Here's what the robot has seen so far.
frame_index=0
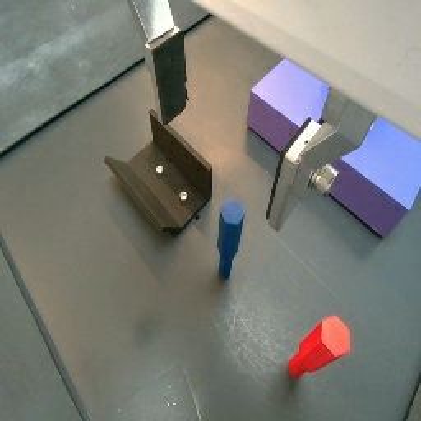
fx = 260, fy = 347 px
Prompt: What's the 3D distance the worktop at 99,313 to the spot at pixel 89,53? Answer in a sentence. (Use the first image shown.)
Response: The Euclidean distance from the worktop at 99,313 to the spot at pixel 89,53 measures 34cm.

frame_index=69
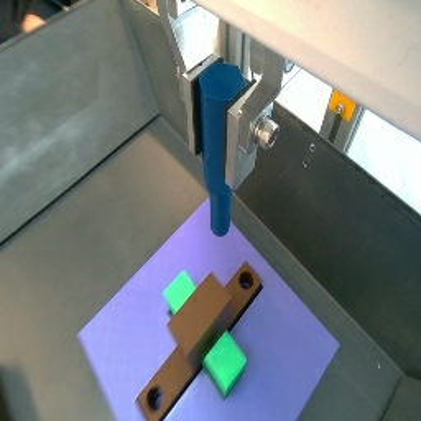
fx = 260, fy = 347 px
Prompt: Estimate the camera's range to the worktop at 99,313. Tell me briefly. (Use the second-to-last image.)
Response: The depth of the worktop at 99,313 is 29cm.

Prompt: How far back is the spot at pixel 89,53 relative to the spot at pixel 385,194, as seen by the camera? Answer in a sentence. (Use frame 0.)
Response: Along the viewing axis, the spot at pixel 89,53 lies beyond the spot at pixel 385,194 by 15cm.

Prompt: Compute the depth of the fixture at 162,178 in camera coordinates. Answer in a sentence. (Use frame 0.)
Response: The distance from the camera to the fixture at 162,178 is 37cm.

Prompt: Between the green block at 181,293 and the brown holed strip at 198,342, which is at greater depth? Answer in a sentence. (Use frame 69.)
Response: Of the green block at 181,293 and the brown holed strip at 198,342, the one farther from the camera is the green block.

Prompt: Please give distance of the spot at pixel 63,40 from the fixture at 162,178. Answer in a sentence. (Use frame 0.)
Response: The spot at pixel 63,40 and the fixture at 162,178 sit about 26cm from each other.

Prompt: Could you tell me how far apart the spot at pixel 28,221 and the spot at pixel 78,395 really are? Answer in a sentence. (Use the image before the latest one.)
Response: The spot at pixel 28,221 and the spot at pixel 78,395 are 19cm apart.

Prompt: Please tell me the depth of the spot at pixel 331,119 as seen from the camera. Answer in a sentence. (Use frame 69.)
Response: Relative to the camera, the spot at pixel 331,119 sits at a depth of 35cm.

